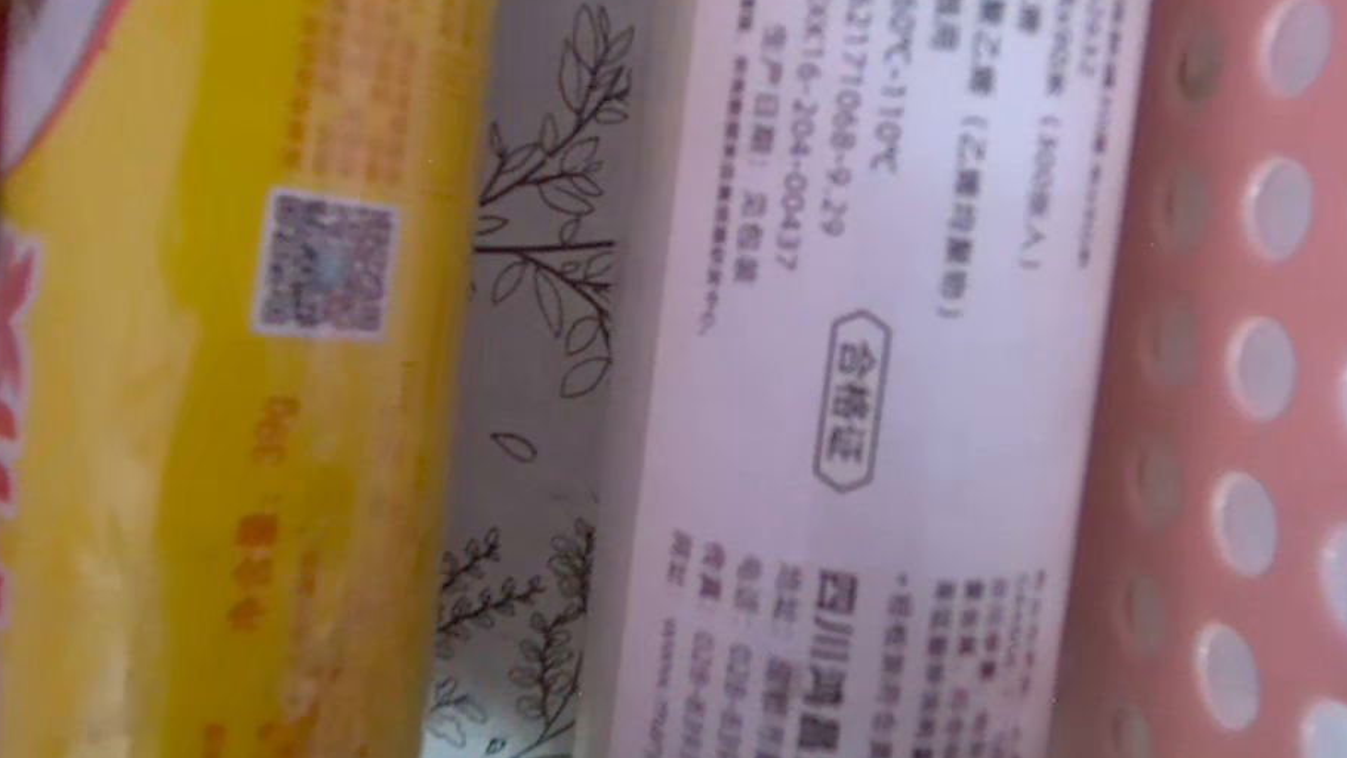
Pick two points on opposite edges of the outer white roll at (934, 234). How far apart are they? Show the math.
Actual size ≈ 4.1 cm
Endpoints: (644, 197), (1112, 257)
Size in the image = √((1112 − 644)² + (257 − 197)²) = 472 px
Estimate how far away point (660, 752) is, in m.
0.088
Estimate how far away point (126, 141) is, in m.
0.074
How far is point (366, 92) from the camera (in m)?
0.079
